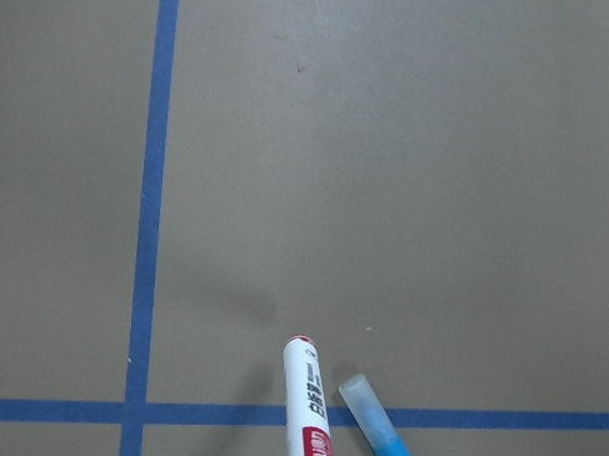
Question: Which is farther out, the point at <240, 392> or the point at <550, 69>?
Answer: the point at <550, 69>

Question: Is the point at <435, 128> less than 20 cm away from where the picture was taken?
Answer: nope

Question: The point at <215, 296> closer than 12 cm to the lens?
Answer: nope

Question: Does the point at <108, 246> lie farther from the camera than the point at <603, 228>?
Answer: nope

Question: Let me know the depth of the point at <432, 382>. (in centimeters) A rough figure will do.
Answer: approx. 30 cm

Question: Based on this photo, what's the distance between the point at <603, 228> and the point at <550, 69> in centimeters? A rough figure will do.
Answer: approx. 10 cm

